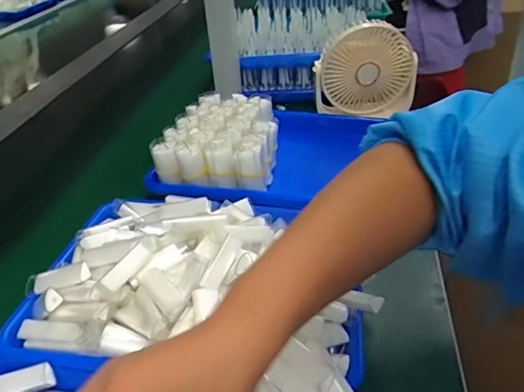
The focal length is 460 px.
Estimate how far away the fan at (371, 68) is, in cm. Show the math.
Endpoints: (312, 68), (417, 68)
Real size ≈ 16.8 cm
Apparent size = 417 − 312 = 105 px
Distance = focal length × real size / apparent size = 460 × 16.8 / 105 = 73.6 cm
